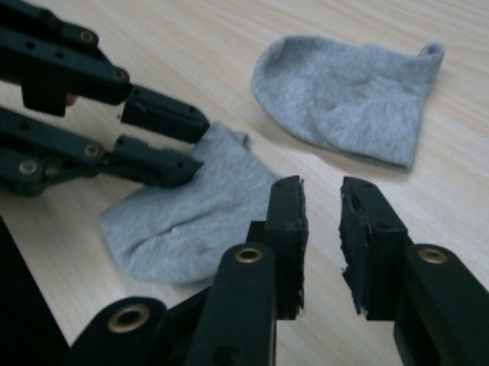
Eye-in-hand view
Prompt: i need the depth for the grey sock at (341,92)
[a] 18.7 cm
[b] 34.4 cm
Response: a

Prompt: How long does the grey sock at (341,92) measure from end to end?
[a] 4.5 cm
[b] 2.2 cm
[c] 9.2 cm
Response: c

